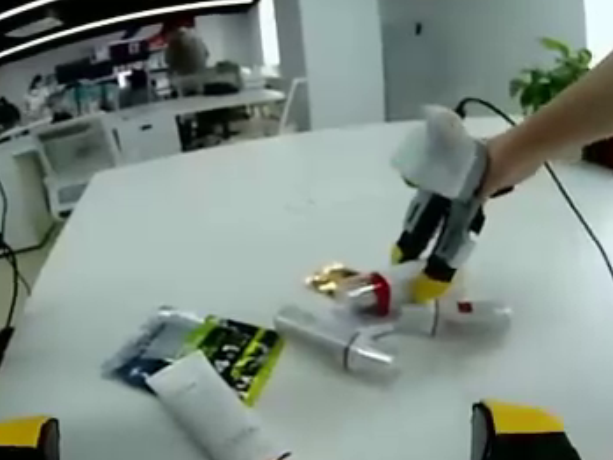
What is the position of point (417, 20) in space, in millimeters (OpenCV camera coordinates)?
(1133, -2037, 3124)

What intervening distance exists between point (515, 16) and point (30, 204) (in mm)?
3779

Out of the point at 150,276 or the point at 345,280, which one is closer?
the point at 345,280

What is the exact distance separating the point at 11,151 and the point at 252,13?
465.6cm

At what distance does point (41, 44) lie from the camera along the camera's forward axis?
162.15 inches

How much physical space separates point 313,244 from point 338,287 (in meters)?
0.127

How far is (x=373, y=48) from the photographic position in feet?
9.521

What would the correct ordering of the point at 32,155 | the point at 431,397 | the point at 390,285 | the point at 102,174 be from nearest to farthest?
1. the point at 431,397
2. the point at 390,285
3. the point at 102,174
4. the point at 32,155

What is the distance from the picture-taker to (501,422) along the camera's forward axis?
8.6 cm

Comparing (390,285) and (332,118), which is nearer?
(390,285)

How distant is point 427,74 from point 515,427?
12.218 feet

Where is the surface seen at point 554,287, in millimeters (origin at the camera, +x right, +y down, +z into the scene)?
(322, 69, 400)

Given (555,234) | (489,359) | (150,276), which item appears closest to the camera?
(489,359)

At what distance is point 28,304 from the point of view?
416 mm

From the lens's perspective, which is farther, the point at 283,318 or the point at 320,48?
the point at 320,48

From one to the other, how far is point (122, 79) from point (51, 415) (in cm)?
489.1

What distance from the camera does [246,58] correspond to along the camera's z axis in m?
5.366

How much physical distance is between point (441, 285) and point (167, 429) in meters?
0.289

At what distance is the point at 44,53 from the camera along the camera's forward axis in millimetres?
4198

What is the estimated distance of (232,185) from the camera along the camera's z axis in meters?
0.801

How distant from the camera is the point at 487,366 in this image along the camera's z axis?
1.002ft

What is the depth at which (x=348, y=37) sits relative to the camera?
278.1 centimetres

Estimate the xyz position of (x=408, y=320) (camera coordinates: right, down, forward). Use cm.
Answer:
(10.4, 9.0, 35.9)
